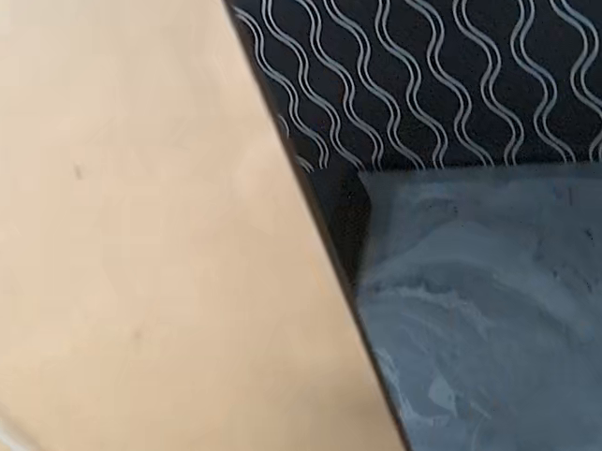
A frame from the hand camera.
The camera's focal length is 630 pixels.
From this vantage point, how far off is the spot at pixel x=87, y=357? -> around 6.1 in
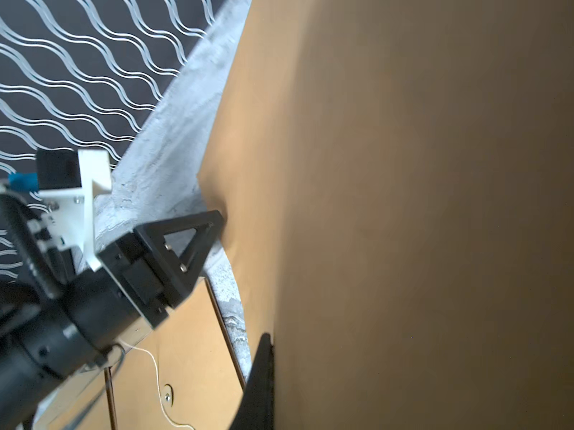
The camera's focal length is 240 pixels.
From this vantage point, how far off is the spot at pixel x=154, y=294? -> around 6.7 in
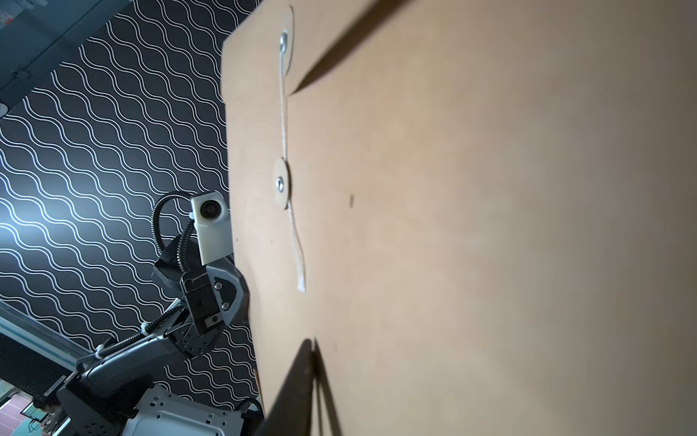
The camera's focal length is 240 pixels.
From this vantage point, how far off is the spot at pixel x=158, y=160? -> around 25.5 in
